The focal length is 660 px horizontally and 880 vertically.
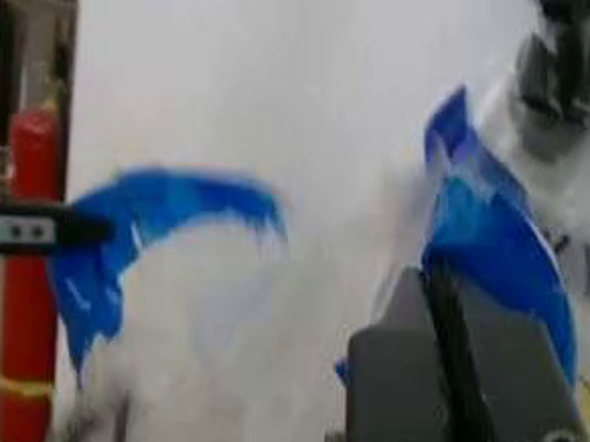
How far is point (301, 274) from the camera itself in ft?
2.20

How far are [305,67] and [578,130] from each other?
30.2cm

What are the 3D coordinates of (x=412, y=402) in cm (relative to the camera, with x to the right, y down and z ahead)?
(1.9, 2.2, 10.2)

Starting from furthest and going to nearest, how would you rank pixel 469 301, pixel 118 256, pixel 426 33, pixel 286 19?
pixel 286 19 > pixel 426 33 > pixel 118 256 > pixel 469 301

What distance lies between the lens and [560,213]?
46.1 centimetres

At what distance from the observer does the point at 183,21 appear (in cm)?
83.3

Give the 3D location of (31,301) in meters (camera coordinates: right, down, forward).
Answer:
(-0.419, 0.100, 1.099)

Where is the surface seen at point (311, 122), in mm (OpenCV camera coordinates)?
(18, -72, 670)

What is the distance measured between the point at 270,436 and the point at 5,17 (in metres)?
3.13

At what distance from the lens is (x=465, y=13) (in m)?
0.54

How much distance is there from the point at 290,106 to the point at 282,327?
0.560 ft

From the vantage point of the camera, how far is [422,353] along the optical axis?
11.3 centimetres

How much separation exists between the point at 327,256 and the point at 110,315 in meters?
0.30

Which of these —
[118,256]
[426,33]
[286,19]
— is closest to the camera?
[118,256]

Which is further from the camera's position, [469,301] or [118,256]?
[118,256]

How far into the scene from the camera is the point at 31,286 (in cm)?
109.7

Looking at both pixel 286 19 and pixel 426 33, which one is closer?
pixel 426 33

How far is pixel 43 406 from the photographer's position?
1103 mm

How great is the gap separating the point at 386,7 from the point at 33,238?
36.7 cm

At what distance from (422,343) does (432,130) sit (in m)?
0.42

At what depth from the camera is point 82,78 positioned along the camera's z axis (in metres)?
1.01

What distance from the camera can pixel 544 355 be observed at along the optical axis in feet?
0.35

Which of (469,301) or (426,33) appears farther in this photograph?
(426,33)
